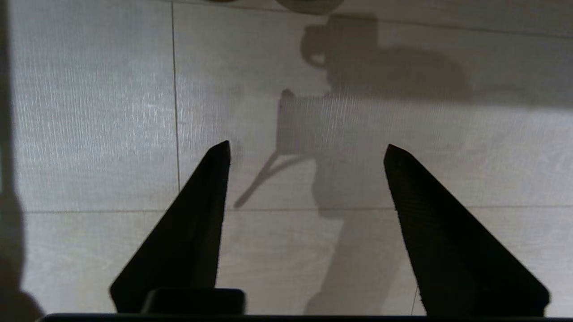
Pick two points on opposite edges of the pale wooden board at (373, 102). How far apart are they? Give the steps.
Real size ≈ 18.7 cm
Endpoints: (373, 22), (373, 206)
Apparent size = 206 - 22 = 184 px
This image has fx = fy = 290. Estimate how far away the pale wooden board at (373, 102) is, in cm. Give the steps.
Distance = focal length × real size / apparent size = 290 × 18.7 / 184 = 29.5 cm
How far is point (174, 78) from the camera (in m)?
0.26
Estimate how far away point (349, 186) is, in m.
0.31
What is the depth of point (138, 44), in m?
0.24
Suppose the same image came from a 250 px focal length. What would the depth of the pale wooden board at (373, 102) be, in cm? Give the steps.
Distance = focal length × real size / apparent size = 250 × 18.7 / 184 = 25.4 cm
